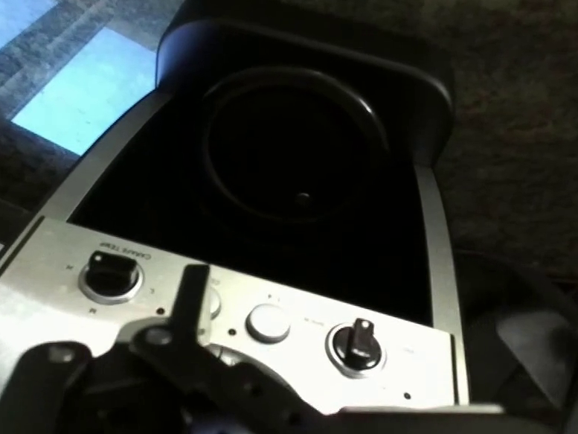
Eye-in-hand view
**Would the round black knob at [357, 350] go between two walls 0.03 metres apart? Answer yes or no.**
Yes

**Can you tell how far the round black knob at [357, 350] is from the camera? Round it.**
The round black knob at [357, 350] sits about 17 centimetres away.

